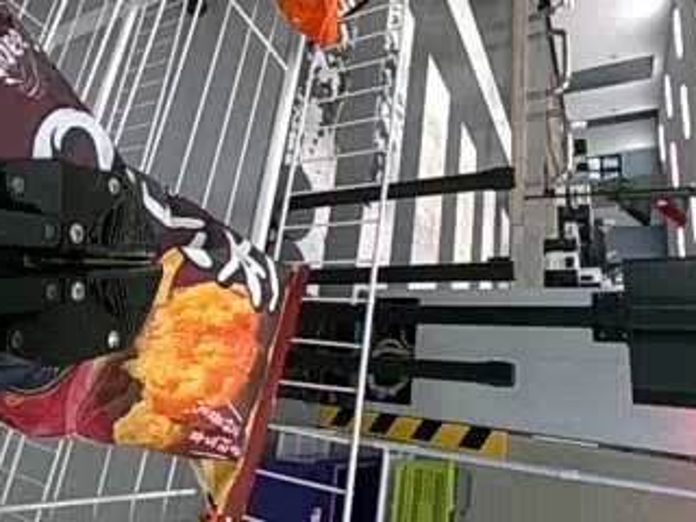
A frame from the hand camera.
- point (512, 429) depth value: 70.3 inches
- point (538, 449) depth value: 68.2 inches
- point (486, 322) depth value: 46.6 inches
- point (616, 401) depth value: 65.7 inches
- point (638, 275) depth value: 43.3 inches
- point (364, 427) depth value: 79.5 inches
